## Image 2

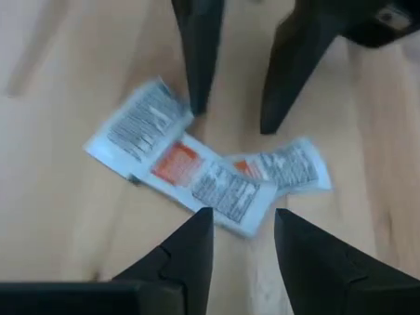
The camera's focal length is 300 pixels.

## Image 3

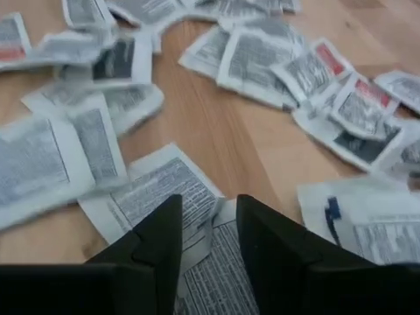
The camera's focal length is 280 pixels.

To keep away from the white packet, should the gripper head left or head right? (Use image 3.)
left
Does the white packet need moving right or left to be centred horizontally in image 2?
right
